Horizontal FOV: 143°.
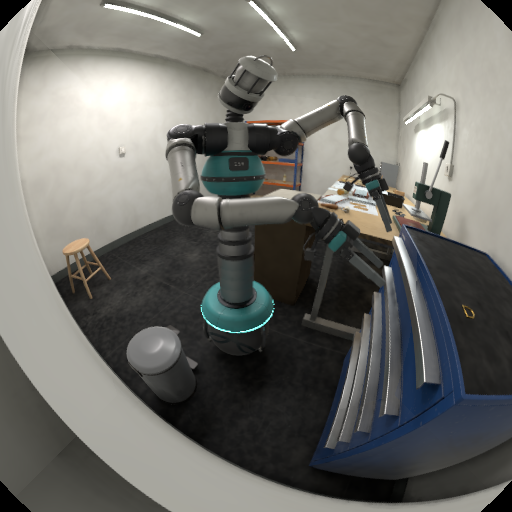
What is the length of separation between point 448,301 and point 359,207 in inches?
41.66

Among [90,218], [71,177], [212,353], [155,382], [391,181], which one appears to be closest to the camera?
[155,382]

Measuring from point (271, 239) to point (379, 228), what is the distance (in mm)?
672

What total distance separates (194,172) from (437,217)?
115.8 cm

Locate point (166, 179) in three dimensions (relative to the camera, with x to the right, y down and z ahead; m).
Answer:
(-1.337, -1.143, 2.722)

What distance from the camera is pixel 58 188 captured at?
4.406 feet

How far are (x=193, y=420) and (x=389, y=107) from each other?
4.349 m

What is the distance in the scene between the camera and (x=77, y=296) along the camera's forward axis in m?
1.393

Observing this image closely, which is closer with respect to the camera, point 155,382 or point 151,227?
point 155,382

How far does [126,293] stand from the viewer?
1.516 meters

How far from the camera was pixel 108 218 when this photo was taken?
2.045m

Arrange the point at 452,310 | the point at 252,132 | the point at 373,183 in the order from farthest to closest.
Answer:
the point at 252,132
the point at 373,183
the point at 452,310

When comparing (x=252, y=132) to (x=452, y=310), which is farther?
(x=252, y=132)

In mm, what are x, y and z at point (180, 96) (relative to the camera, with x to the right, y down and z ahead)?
(-1156, -2441, 2326)

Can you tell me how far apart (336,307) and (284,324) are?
45.3 cm

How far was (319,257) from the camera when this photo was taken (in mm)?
2132

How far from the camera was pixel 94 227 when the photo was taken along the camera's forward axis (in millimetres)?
1893

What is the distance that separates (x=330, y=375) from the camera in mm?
970

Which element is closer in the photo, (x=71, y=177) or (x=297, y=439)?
(x=297, y=439)

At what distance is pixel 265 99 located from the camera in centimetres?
311.3

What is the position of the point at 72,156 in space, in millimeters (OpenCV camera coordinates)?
(-1948, -1056, 1370)

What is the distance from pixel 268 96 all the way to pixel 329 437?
445.7 centimetres

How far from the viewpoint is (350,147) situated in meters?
0.493
